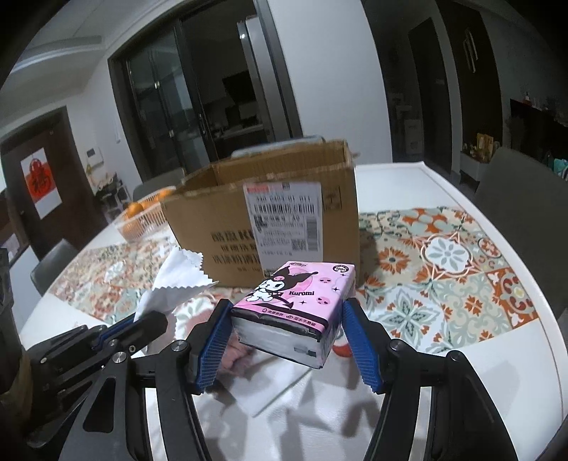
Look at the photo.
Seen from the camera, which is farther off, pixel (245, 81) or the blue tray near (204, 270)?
No blue tray in this image

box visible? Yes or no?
Yes

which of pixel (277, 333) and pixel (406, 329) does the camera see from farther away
Pixel (406, 329)

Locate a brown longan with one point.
Can't see any brown longan

